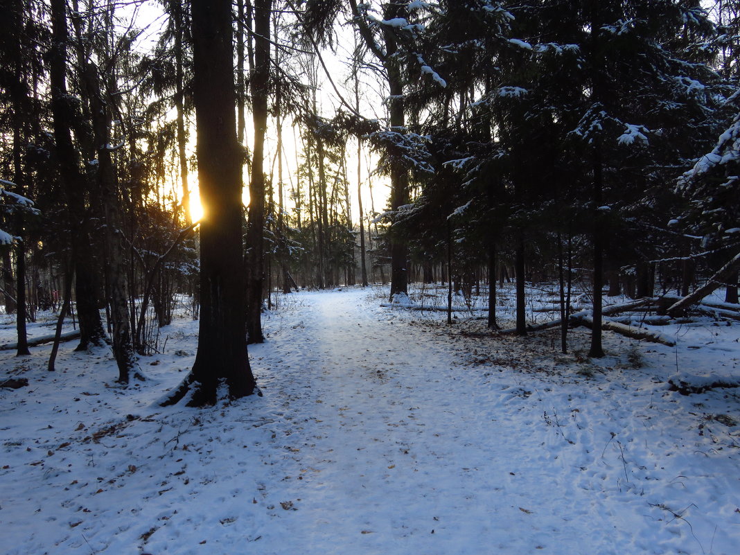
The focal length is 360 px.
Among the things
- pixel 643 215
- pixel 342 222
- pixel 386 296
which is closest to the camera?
pixel 643 215

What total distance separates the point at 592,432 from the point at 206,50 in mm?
7500

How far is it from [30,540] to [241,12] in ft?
24.5

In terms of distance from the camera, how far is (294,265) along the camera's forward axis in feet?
68.5

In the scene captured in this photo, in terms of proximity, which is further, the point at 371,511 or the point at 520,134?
the point at 520,134

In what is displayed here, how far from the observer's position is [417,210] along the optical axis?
11.7 m

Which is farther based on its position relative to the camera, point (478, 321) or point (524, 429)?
point (478, 321)

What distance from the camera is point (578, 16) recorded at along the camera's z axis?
7250 mm

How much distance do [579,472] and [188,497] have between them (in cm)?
396

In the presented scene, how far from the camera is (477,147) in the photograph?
9656 millimetres

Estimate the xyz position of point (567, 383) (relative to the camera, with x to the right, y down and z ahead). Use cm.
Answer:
(344, 185, 627)

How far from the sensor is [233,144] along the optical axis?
5.48 meters

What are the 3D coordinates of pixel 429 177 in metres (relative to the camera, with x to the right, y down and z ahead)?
(1.22, -2.04, 7.34)

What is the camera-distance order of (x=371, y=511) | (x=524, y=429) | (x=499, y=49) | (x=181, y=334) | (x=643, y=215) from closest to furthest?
(x=371, y=511)
(x=524, y=429)
(x=499, y=49)
(x=643, y=215)
(x=181, y=334)

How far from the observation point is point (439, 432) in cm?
474

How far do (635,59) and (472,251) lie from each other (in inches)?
221

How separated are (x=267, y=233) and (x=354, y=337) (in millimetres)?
8121

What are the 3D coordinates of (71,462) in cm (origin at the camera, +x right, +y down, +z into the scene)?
(-339, 210, 408)

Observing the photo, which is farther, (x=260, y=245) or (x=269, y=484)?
(x=260, y=245)

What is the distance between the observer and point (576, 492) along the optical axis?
3.51 meters

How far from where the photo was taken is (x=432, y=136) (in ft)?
33.3

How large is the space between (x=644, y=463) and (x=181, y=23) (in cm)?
897

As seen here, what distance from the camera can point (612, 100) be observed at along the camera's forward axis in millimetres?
7039
